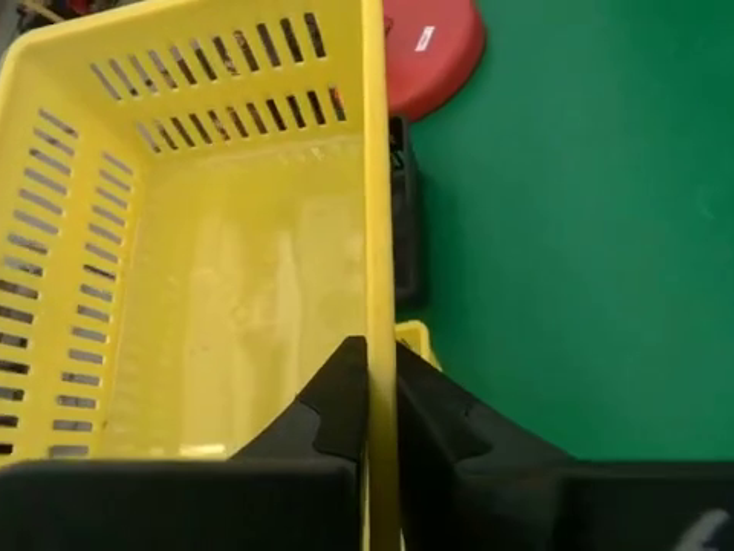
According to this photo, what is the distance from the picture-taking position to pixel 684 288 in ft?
0.944

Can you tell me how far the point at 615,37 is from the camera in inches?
14.69

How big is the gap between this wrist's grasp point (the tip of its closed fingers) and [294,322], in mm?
55

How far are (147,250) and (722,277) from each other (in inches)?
11.47

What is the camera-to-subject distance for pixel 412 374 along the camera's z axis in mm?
87

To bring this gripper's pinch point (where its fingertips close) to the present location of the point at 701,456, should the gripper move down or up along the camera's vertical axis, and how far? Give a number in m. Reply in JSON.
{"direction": "down", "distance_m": 0.069}

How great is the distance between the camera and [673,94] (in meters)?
0.335

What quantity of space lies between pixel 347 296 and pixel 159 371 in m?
0.069

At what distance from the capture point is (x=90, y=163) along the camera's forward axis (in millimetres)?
164

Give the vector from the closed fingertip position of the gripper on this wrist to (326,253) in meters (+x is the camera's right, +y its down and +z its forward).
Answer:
(-0.015, -0.027, 0.053)

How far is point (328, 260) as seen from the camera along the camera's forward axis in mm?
162

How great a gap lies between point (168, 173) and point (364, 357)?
0.125 m

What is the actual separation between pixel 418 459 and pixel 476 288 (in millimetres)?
282

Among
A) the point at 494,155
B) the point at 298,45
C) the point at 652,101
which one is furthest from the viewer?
the point at 494,155

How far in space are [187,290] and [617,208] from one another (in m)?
0.272

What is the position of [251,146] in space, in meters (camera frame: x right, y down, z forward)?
(-0.041, -0.046, 0.174)

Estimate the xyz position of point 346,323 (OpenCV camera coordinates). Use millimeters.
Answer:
(-7, 15, 152)

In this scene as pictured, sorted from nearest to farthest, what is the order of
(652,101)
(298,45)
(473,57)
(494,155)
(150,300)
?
(298,45) → (150,300) → (652,101) → (494,155) → (473,57)

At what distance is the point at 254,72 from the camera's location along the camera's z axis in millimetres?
149

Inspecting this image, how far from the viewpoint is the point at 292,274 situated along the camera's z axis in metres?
0.164

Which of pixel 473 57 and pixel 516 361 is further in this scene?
pixel 473 57

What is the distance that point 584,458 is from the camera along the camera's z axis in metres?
0.277

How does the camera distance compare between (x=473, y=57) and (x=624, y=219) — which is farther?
(x=473, y=57)

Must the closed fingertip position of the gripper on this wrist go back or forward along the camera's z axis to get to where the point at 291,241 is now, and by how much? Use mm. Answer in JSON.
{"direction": "forward", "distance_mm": 58}

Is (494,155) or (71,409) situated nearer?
(71,409)

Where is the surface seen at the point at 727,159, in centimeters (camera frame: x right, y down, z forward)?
(20.8, -6.7, 30.4)

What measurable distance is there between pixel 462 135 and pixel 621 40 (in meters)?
0.125
